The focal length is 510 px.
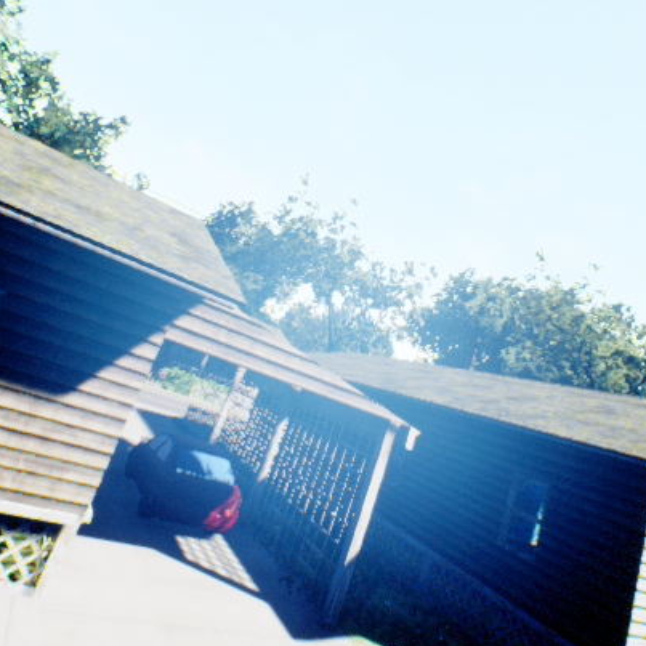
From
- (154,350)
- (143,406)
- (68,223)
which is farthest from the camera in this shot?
(143,406)

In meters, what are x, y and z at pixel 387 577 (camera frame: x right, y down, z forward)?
(1.69, 6.43, 13.83)

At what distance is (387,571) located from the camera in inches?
567

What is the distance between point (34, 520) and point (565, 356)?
65303mm

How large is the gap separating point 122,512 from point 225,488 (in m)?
2.20

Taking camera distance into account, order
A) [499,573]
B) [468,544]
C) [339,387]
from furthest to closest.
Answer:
1. [468,544]
2. [499,573]
3. [339,387]

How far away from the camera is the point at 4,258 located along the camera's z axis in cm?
707

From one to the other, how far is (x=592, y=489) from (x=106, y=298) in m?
9.58

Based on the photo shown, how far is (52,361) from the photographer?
739cm

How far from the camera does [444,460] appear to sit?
46.1ft

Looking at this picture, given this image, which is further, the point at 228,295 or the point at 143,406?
the point at 143,406

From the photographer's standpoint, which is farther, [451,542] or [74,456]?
[451,542]

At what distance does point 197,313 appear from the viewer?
8.21m

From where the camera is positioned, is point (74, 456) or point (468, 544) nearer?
point (74, 456)

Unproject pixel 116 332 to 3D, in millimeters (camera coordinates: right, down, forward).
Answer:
(-2975, 100, 7713)

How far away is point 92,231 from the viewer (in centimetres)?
660

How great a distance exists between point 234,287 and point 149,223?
2596 millimetres

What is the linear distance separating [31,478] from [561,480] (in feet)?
31.7

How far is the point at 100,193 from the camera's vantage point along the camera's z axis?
956cm

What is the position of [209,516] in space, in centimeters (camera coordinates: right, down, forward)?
(-239, 407, 1167)

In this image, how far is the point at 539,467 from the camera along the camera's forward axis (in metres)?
11.5

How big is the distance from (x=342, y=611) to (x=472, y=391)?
7080mm

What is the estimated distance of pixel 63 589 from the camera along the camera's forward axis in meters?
7.93
